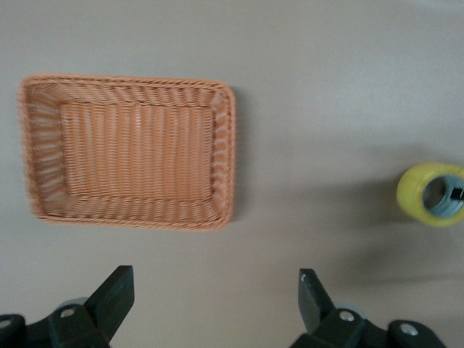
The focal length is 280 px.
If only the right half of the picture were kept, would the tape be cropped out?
No.
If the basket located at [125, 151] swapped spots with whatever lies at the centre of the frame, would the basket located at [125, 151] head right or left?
Right.
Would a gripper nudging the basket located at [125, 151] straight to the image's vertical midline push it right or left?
Right.
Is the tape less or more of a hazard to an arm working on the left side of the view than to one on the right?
Less.
